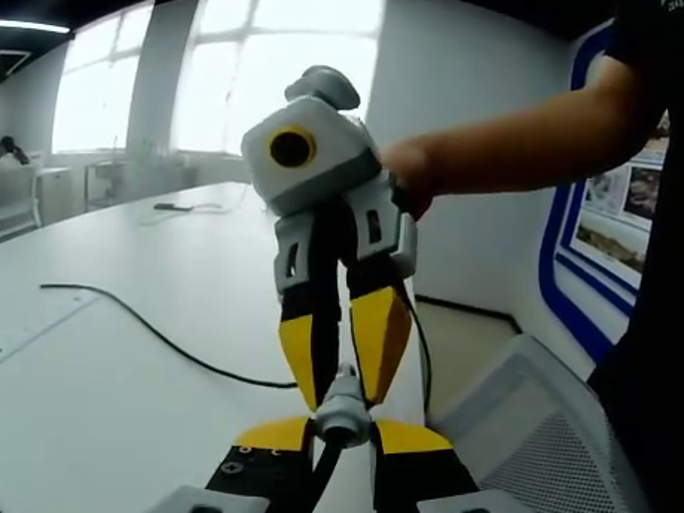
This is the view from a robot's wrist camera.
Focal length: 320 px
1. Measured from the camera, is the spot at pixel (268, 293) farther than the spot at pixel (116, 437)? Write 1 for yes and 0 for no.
1
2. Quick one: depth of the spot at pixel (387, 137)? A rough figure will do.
~2.2 metres
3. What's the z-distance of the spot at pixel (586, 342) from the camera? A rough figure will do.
~1.3 metres
